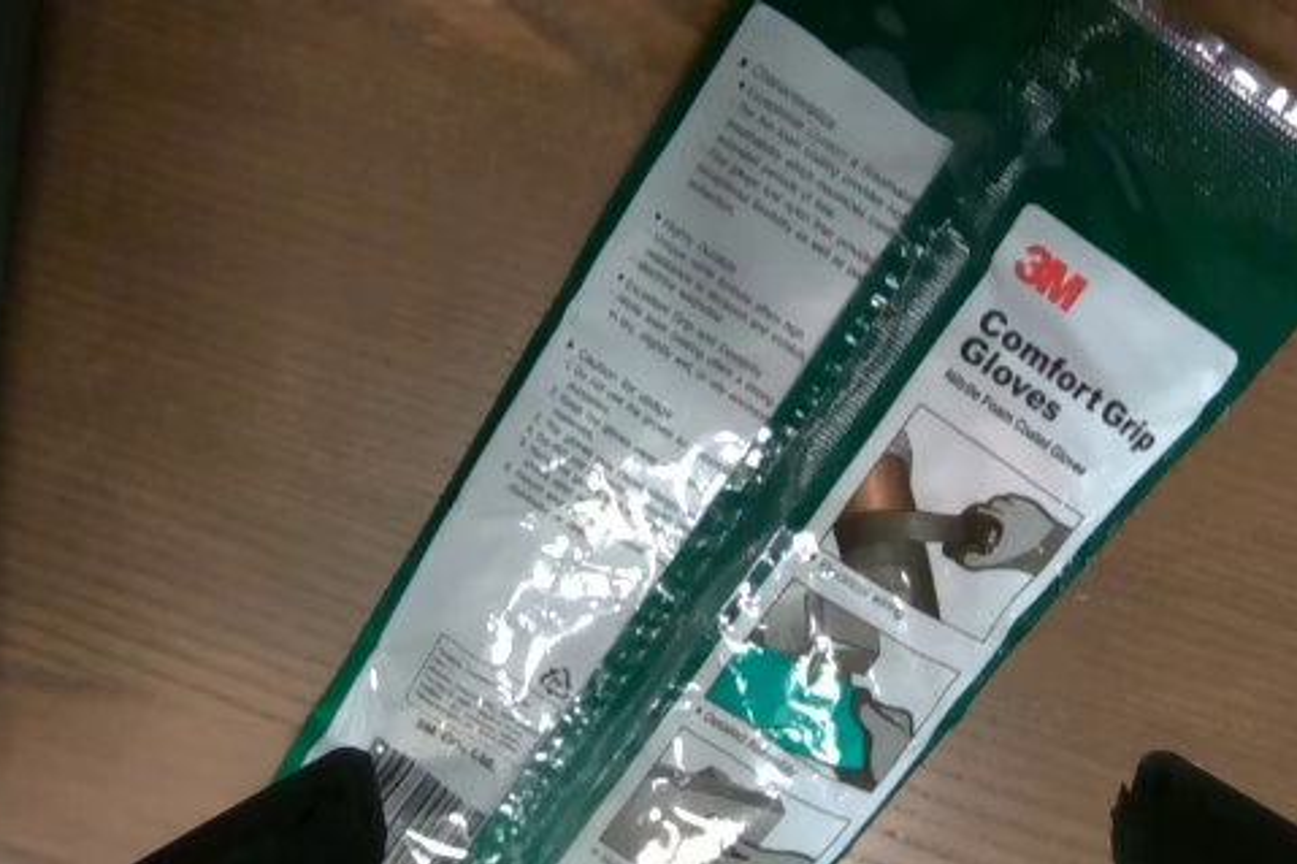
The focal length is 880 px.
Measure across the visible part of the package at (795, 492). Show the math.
Real size ~ 13.7 cm
Opposite edges: (563, 291), (995, 665)
Size in pixels = sqrt((995 - 563)**2 + (665 - 291)**2) = 571 px
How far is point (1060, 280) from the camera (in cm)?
19.1
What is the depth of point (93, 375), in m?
0.211
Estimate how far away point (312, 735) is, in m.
0.236
